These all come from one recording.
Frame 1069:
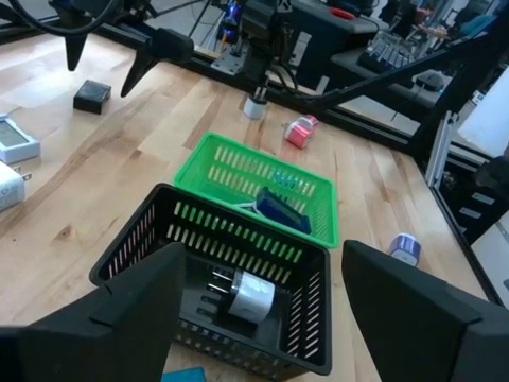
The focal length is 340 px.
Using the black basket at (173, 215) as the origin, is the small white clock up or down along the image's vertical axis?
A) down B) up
B) up
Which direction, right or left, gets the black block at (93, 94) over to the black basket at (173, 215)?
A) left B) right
B) right
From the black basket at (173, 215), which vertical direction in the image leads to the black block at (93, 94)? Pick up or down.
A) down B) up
B) up
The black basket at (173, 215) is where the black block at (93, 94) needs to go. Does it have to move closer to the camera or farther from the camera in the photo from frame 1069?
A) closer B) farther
A) closer
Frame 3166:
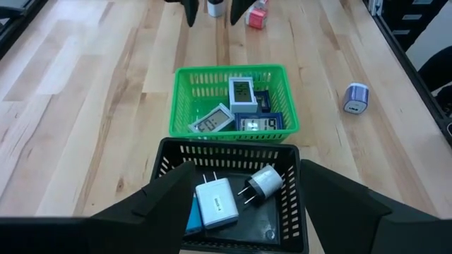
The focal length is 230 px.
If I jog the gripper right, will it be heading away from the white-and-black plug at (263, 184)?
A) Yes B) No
B) No
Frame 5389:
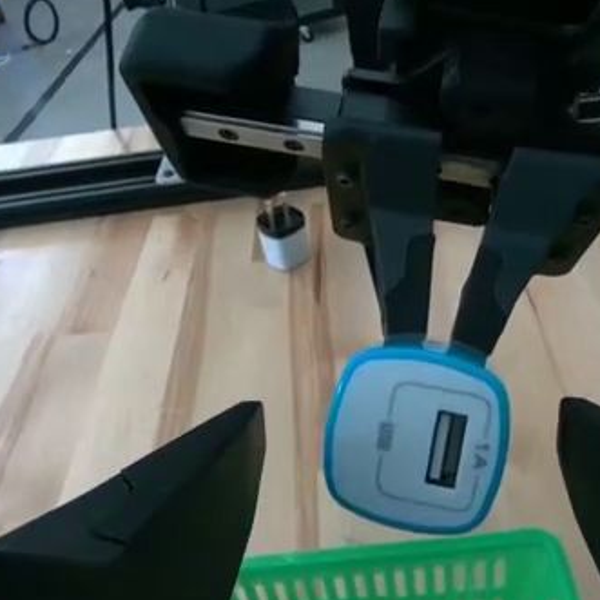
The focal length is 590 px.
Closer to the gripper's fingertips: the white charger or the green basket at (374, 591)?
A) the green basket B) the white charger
B) the white charger
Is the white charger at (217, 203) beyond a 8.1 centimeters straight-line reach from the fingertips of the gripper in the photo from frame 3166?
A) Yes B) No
A) Yes
